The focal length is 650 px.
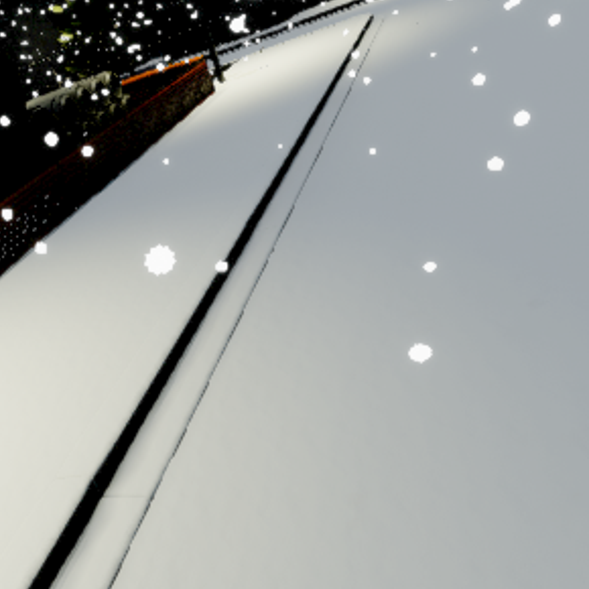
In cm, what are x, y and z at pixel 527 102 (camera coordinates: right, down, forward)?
(326, -273, 1059)

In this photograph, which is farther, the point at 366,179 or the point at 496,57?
the point at 496,57

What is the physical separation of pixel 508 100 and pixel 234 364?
7154 mm

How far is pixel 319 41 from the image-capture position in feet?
77.4

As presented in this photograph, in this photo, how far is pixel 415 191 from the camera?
8635mm

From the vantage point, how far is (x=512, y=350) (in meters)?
5.08

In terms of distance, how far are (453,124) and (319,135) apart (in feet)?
8.75

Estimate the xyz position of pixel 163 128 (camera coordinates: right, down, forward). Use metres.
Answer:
(-3.48, -4.28, 17.09)

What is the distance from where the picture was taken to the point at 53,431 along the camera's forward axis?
521 cm

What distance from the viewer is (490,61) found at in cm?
1373

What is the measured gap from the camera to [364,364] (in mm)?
5404

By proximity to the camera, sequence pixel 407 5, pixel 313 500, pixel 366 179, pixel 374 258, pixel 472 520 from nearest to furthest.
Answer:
pixel 472 520 < pixel 313 500 < pixel 374 258 < pixel 366 179 < pixel 407 5

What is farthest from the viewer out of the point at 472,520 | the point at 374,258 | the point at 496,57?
the point at 496,57

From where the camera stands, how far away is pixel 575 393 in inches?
178

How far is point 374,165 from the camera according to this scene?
33.2 feet

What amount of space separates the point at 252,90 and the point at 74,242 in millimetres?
9935

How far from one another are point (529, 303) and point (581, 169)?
2789mm

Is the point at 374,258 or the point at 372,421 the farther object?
the point at 374,258

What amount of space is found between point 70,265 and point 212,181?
2986mm

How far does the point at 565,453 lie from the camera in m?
4.02

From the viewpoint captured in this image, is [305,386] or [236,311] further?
[236,311]

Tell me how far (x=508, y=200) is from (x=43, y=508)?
5740 millimetres

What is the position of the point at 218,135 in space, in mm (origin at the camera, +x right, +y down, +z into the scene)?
(-1772, -3498, 14774)
